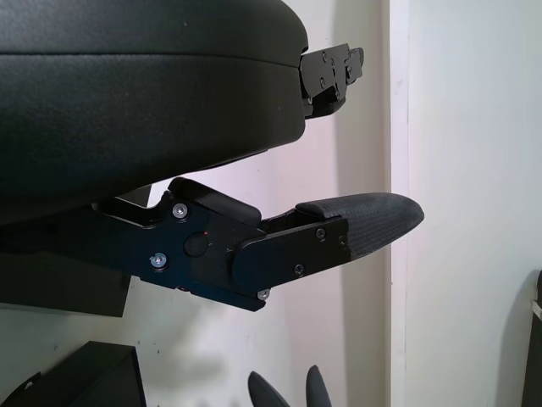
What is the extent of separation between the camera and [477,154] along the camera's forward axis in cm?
46.5

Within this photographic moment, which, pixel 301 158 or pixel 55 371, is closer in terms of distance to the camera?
pixel 55 371

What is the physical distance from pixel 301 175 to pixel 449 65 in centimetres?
25.4

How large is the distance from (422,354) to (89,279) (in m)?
0.54

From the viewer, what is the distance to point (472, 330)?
51.0cm

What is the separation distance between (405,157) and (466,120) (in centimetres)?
10.2

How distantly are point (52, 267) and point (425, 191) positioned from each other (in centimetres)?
47.2

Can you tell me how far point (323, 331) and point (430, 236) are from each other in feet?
0.78

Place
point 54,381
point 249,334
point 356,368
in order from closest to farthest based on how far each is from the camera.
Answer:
1. point 54,381
2. point 249,334
3. point 356,368

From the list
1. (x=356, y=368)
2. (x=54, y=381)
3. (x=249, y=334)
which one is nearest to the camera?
(x=54, y=381)

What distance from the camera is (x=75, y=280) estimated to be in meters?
0.14

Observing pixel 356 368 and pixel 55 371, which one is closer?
pixel 55 371

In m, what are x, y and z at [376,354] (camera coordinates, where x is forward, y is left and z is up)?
(0.558, -0.179, -0.261)

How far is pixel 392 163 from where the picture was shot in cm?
45.7

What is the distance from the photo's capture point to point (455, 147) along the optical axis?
467mm

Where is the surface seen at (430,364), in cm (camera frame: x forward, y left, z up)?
(52.7, -25.7, -26.2)

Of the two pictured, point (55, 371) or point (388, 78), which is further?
point (388, 78)

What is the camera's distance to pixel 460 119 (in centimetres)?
46.0

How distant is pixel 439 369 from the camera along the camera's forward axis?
0.53 meters

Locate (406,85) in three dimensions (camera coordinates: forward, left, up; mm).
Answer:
(440, -182, 154)

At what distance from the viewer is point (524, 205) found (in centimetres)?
47.0

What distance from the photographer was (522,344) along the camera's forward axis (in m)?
0.51

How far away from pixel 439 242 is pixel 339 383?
300mm
